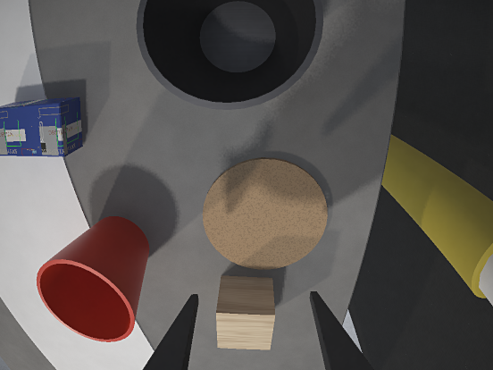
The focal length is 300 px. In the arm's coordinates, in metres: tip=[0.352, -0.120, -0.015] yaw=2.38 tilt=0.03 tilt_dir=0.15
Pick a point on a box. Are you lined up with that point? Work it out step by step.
Box: at (38, 128)
Where the gripper would land: (254, 238)
Error right in the image: about -0.144 m
Error up in the image: about 0.102 m
Image right, in the arm's axes = (cos(yaw), sin(yaw)) = (cos(2.38), sin(2.38)) = (-0.724, 0.690)
Image up, in the arm's axes = (-sin(yaw), cos(yaw)) = (-0.690, -0.724)
Move = error right * image right + error up * image up = -0.144 * (-0.724, 0.690) + 0.102 * (-0.690, -0.724) = (0.034, -0.173) m
New position = tip + move = (0.352, -0.120) + (0.034, -0.173) = (0.386, -0.293) m
Distance to move = sqrt(0.034^2 + (-0.173)^2) = 0.176 m
Lined up (within 0.02 m)? 0.176 >= 0.02, so no
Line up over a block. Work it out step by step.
Block: at (245, 313)
Where the gripper would land: (254, 238)
Error right in the image: about -0.007 m
Error up in the image: about -0.042 m
Image right, in the arm's axes = (cos(yaw), sin(yaw)) = (cos(2.38), sin(2.38)) = (-0.724, 0.690)
Image up, in the arm's axes = (-sin(yaw), cos(yaw)) = (-0.690, -0.724)
Move = error right * image right + error up * image up = -0.007 * (-0.724, 0.690) + (-0.042) * (-0.690, -0.724) = (0.034, 0.026) m
New position = tip + move = (0.352, -0.120) + (0.034, 0.026) = (0.386, -0.094) m
Distance to move = sqrt(0.034^2 + 0.026^2) = 0.043 m
Lined up already (within 0.02 m)? 0.043 >= 0.02, so no
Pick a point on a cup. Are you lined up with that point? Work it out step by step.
Cup: at (87, 293)
Where the gripper would land: (254, 238)
Error right in the image: about -0.134 m
Error up in the image: about -0.028 m
Image right, in the arm's axes = (cos(yaw), sin(yaw)) = (cos(2.38), sin(2.38)) = (-0.724, 0.690)
Image up, in the arm's axes = (-sin(yaw), cos(yaw)) = (-0.690, -0.724)
Move = error right * image right + error up * image up = -0.134 * (-0.724, 0.690) + (-0.028) * (-0.690, -0.724) = (0.116, -0.072) m
New position = tip + move = (0.352, -0.120) + (0.116, -0.072) = (0.468, -0.192) m
Distance to move = sqrt(0.116^2 + (-0.072)^2) = 0.137 m
Lined up (within 0.02 m)? 0.137 >= 0.02, so no
